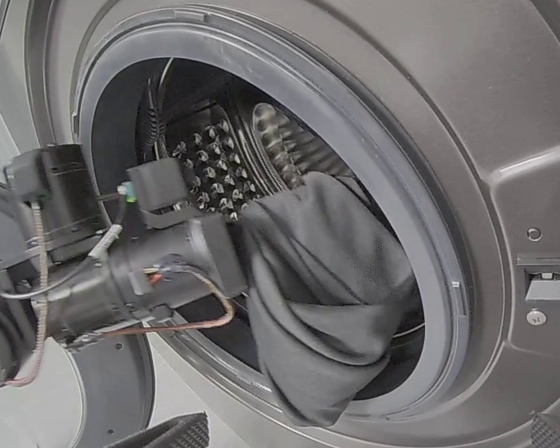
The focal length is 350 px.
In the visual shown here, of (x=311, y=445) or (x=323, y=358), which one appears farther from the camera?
(x=311, y=445)

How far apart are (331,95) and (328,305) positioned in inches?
4.80

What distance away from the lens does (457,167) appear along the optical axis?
0.360 ft

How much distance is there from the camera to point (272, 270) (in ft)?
0.688

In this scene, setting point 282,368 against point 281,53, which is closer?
point 281,53

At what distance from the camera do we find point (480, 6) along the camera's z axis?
0.076m

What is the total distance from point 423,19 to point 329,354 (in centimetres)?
17.2

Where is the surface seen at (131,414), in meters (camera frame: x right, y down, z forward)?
(-0.191, 0.227, 0.388)

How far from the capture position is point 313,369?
0.199 meters

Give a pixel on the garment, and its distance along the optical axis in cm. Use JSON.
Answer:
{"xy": [323, 298], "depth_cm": 21.3}

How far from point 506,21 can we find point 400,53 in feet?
0.115

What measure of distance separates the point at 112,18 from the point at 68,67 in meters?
0.080

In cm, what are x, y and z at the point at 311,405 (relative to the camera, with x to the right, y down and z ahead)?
(1.8, 12.3, 21.8)

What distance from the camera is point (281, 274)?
8.32 inches

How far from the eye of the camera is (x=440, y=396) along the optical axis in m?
0.184

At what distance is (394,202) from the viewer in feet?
0.413

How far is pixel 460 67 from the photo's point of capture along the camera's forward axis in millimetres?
91
